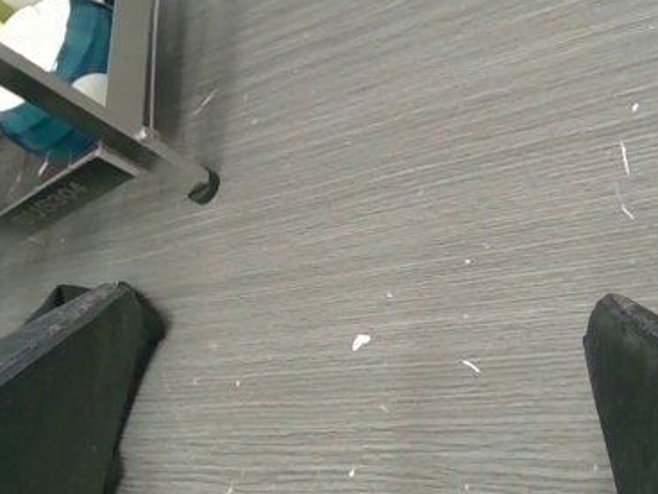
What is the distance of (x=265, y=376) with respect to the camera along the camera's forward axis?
0.419m

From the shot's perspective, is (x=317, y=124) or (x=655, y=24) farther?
(x=317, y=124)

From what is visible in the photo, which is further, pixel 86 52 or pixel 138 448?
pixel 86 52

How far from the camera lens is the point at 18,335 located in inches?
4.71

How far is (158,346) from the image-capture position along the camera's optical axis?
48.4cm

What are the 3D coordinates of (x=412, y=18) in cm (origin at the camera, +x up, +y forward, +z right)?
(13.4, 44.7, 4.9)

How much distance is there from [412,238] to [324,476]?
123 millimetres

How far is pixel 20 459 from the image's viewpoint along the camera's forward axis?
105 mm

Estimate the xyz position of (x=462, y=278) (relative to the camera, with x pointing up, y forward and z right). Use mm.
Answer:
(-15, 363, 63)

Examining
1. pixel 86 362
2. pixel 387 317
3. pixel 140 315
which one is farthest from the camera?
pixel 140 315

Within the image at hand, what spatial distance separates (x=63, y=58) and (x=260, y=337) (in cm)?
21.7

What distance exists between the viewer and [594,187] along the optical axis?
0.336 meters

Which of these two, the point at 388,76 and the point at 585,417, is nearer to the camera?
the point at 585,417

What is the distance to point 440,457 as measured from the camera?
33.7cm

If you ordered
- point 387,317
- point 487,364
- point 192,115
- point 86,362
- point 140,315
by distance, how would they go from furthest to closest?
point 192,115 > point 140,315 > point 387,317 > point 487,364 > point 86,362

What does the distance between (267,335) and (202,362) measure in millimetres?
49

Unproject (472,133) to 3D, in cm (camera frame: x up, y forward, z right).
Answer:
(5.8, 38.9, 7.4)

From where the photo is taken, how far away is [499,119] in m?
0.381

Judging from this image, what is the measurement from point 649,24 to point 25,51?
37.1cm

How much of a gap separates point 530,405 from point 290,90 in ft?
0.863

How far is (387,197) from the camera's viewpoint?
41.0cm

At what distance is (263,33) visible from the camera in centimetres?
53.3
